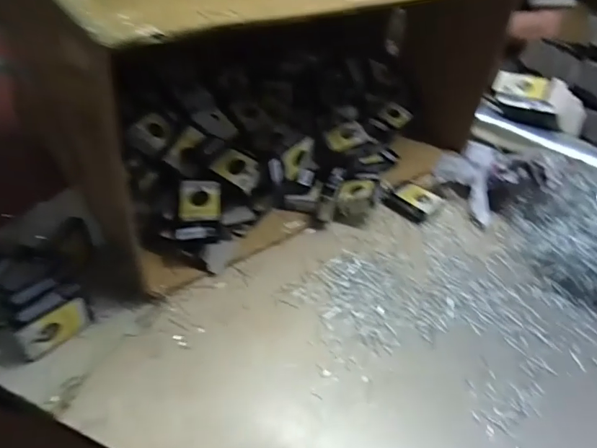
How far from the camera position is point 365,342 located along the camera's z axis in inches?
21.06

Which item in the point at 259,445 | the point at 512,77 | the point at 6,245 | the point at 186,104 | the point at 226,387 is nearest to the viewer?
the point at 259,445

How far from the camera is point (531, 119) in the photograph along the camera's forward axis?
0.832m

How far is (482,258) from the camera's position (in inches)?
25.34

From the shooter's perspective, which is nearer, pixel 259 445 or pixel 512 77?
pixel 259 445

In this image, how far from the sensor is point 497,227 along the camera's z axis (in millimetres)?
701

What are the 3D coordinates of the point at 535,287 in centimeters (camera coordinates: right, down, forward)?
(31.9, 8.5, 60.2)

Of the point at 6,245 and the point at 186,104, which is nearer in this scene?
the point at 6,245

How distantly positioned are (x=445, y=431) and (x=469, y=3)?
600mm

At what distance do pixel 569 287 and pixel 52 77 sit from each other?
77.1cm

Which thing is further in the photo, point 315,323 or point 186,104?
point 186,104

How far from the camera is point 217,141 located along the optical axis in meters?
0.664

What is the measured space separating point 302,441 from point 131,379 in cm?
18.6

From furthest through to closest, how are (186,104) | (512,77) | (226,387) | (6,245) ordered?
(512,77) → (186,104) → (6,245) → (226,387)

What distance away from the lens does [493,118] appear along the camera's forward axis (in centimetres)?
85.1

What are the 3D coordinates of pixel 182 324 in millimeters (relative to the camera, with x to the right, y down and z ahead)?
(-129, 114, 544)

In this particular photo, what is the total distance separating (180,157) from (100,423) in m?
0.347

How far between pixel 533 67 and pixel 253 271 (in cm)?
75.8

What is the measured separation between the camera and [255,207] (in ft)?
2.139

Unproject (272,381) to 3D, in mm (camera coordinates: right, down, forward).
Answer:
(-26, 164, 493)

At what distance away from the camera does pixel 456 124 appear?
0.806m

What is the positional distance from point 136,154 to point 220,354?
12.07 inches

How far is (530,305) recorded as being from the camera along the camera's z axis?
58.2cm
